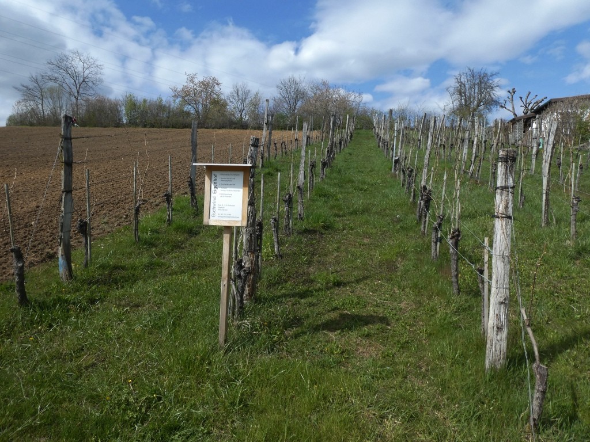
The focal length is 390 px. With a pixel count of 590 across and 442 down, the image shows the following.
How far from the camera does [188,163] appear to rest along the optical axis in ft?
55.1

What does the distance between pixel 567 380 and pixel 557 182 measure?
1069 cm

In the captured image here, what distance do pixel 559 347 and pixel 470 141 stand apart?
19.2 metres

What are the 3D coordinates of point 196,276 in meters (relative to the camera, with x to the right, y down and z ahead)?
(-1.37, 0.78, 5.41)

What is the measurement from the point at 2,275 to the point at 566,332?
268 inches

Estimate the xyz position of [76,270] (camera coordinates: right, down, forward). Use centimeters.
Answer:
(-303, 68, 536)

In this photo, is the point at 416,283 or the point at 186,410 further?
the point at 416,283

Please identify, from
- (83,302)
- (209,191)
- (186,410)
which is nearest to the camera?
(186,410)

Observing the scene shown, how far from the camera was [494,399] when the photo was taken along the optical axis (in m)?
2.88

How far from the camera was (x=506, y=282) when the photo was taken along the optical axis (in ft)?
10.0

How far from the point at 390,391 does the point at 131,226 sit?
6.03m

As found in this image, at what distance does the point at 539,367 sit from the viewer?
7.95 ft

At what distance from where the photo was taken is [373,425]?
2725 mm

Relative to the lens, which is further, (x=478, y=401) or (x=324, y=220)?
(x=324, y=220)

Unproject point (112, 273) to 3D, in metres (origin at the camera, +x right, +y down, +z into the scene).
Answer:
(-2.53, 0.73, 5.38)

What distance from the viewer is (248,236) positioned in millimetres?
4414

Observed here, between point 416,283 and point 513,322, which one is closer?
point 513,322

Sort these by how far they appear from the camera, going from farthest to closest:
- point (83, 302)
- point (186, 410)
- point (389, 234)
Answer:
point (389, 234) → point (83, 302) → point (186, 410)

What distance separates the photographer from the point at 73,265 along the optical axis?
5586 mm

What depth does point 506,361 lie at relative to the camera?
3.15 m

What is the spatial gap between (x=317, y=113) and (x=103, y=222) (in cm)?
4384

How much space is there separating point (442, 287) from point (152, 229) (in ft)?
17.0

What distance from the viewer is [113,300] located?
184 inches
